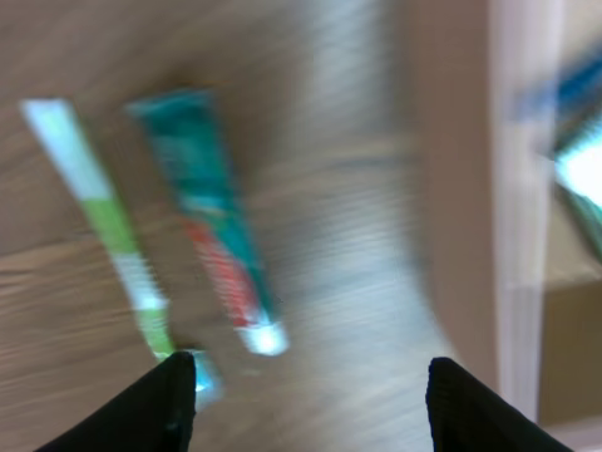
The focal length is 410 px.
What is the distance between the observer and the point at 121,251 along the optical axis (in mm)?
225

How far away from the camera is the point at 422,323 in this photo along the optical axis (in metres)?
0.251

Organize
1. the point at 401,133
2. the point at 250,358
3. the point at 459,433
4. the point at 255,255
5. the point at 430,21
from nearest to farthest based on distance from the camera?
the point at 459,433, the point at 430,21, the point at 401,133, the point at 255,255, the point at 250,358

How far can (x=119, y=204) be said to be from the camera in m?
0.213

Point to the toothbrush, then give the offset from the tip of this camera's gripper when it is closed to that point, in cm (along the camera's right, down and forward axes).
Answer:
(100, 215), offset (-10.7, -4.0, 12.0)

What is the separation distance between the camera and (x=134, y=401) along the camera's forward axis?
0.227 feet

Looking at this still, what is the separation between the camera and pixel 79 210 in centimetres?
21.4

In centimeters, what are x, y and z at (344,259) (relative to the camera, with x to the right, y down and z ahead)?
(2.5, 1.9, 23.0)

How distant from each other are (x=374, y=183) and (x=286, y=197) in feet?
0.152

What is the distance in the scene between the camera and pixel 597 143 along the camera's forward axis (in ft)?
0.588

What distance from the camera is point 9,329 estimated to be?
0.245 meters

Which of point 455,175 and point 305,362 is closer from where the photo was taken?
point 455,175

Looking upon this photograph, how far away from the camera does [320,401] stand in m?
0.277

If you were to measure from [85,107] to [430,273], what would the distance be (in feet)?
0.653

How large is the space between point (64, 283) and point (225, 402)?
12.7 centimetres

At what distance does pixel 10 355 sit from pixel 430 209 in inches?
10.47

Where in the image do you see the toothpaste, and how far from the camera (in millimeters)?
[207, 232], 203 millimeters

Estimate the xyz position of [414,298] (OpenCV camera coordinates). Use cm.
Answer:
(6.9, 4.3, 24.3)

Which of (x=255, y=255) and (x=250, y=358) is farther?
(x=250, y=358)

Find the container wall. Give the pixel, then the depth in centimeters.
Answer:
(519, 215), 22.1 centimeters
